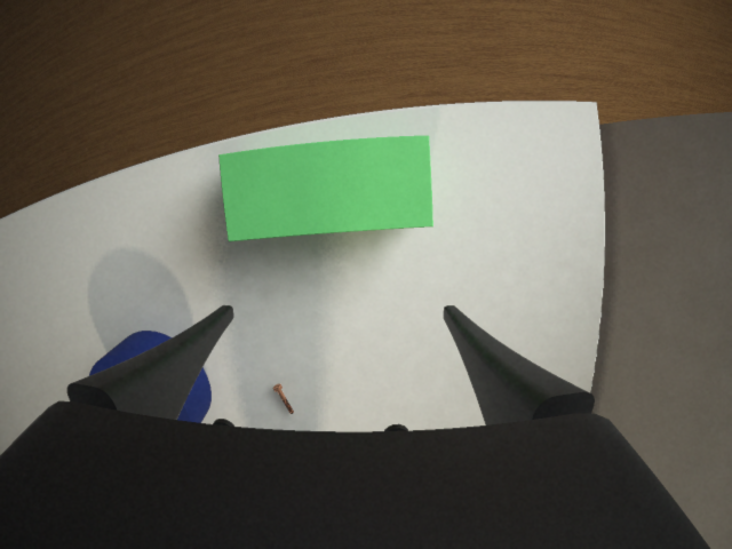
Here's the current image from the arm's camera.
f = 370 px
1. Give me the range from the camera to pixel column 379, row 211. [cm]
19.9 cm.
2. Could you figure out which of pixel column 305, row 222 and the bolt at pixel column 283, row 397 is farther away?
The bolt at pixel column 283, row 397.
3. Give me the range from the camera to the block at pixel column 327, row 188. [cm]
19.6 cm.
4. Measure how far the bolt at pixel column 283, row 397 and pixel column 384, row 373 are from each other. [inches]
3.3 in.
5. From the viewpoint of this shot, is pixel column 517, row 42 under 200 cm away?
Yes.
